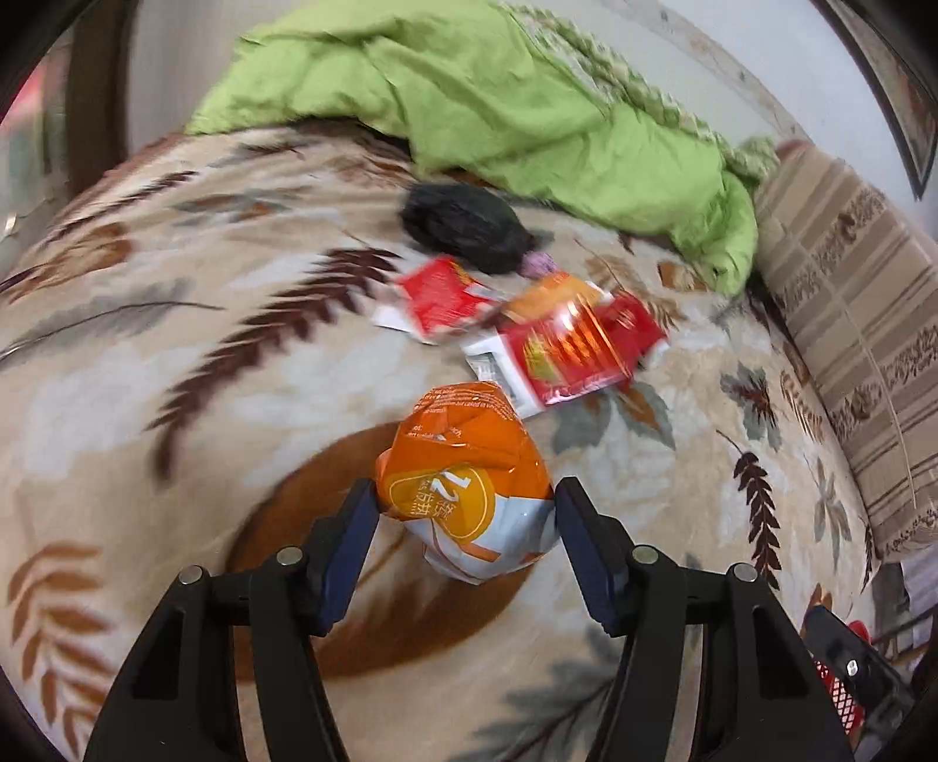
the depth move for the crumpled snack bag at (x=466, y=481) to reach the red carton at (x=578, y=352), relative to the camera, is farther
The vertical direction in the picture that takes the black plastic bag at (x=464, y=226) to the red carton at (x=578, y=352) is down.
the depth move for the smaller red wrapper to reach the crumpled snack bag at (x=466, y=481), relative to the camera, is closer
The answer for where the crumpled snack bag at (x=466, y=481) is vertically in the image relative to the black plastic bag at (x=464, y=226) is down.
Toward the smaller red wrapper, the crumpled snack bag at (x=466, y=481) must move in the image in this vertical direction: up.
Pushing the crumpled snack bag at (x=466, y=481) to the black plastic bag at (x=464, y=226) moves it, in depth from the camera, farther
